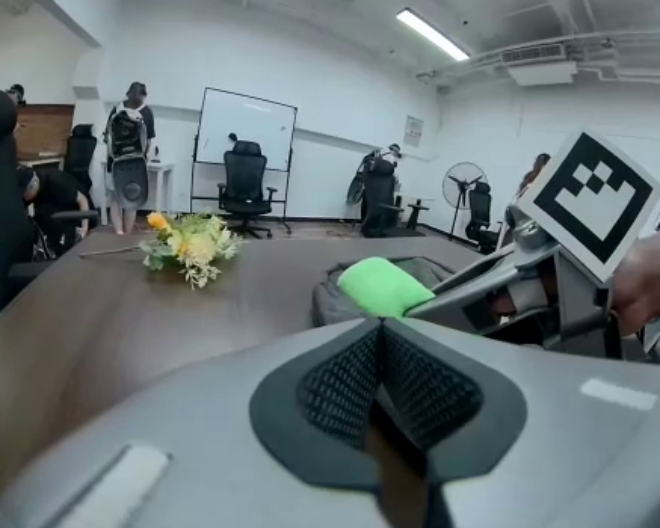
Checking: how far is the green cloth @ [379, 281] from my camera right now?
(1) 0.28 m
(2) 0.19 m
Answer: (2) 0.19 m
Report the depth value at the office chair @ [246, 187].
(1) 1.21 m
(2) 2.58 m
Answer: (2) 2.58 m
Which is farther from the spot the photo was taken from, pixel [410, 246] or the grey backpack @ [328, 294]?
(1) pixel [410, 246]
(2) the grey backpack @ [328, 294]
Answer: (1) pixel [410, 246]
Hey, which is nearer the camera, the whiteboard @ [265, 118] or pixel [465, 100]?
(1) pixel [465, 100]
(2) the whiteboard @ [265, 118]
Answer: (2) the whiteboard @ [265, 118]
